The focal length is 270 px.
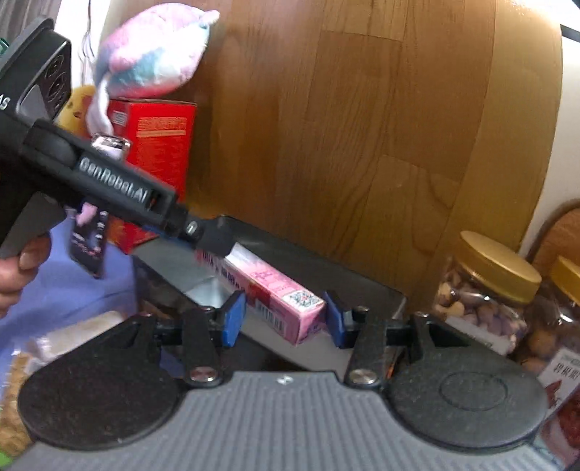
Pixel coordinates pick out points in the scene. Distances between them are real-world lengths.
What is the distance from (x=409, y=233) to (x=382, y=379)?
8.73 inches

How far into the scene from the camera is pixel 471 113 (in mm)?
186

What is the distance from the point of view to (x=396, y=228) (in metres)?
0.254

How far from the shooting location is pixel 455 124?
0.198 meters

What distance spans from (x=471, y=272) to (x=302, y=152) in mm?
209

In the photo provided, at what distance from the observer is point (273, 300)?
0.126 m

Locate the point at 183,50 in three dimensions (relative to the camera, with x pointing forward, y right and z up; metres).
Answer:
(0.254, -0.117, 0.217)

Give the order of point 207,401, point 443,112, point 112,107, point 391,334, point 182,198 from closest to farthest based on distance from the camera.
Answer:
1. point 207,401
2. point 391,334
3. point 443,112
4. point 112,107
5. point 182,198

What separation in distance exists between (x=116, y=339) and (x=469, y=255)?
0.205m

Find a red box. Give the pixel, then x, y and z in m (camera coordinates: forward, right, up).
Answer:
(160, 145), at (0.296, -0.149, 0.106)

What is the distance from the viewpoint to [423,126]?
0.215 m

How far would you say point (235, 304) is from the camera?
0.106m

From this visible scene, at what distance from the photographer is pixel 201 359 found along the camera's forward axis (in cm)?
6.3

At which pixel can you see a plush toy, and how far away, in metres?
[152,54], 0.234 metres

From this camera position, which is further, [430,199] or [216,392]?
[430,199]

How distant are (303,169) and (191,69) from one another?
0.647 feet

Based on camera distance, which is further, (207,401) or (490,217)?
(490,217)

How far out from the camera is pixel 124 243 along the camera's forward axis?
0.985ft

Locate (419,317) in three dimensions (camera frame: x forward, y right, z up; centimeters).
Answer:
(8.3, 4.8, -3.0)
